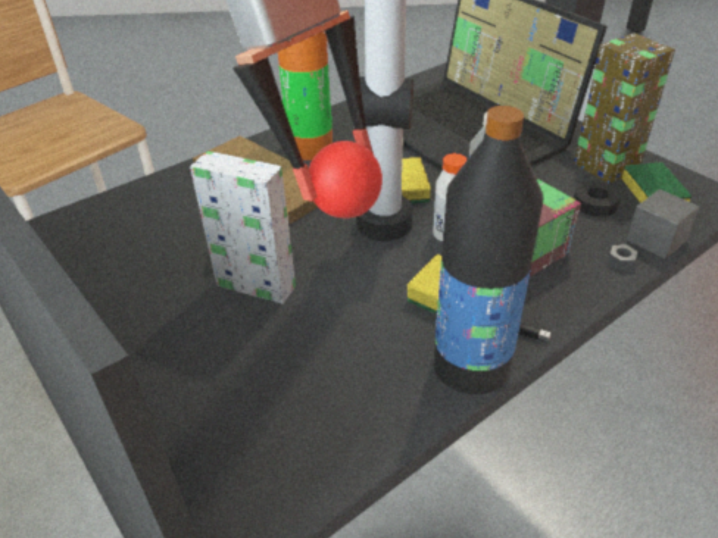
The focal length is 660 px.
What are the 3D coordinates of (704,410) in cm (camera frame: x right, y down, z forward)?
(90.5, 37.2, 170.9)

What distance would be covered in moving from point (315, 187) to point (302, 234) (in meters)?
0.42

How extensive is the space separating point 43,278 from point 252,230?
0.39 metres

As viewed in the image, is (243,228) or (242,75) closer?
(242,75)

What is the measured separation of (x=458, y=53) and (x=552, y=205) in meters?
0.52

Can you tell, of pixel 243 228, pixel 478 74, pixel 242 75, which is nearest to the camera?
pixel 242 75

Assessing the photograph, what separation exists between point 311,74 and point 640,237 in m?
0.53

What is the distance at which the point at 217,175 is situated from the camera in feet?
2.44

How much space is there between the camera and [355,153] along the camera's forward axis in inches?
20.57

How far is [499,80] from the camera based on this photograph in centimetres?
118.3

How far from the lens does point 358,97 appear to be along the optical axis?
1.771 feet

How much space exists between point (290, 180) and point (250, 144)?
131mm

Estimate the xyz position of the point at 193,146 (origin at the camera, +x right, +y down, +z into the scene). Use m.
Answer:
(-0.692, -0.513, 2.820)

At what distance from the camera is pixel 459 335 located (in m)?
0.67

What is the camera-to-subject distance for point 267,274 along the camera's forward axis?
32.10 inches

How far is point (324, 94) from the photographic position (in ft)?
3.43

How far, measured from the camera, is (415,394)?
72.2cm

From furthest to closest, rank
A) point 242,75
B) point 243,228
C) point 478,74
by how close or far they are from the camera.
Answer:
point 478,74
point 243,228
point 242,75

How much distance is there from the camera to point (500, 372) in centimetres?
70.8

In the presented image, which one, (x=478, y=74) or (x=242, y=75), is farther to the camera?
(x=478, y=74)

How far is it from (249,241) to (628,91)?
57.5 cm

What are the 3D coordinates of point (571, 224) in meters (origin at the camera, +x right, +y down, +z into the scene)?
(0.277, -0.059, 0.863)
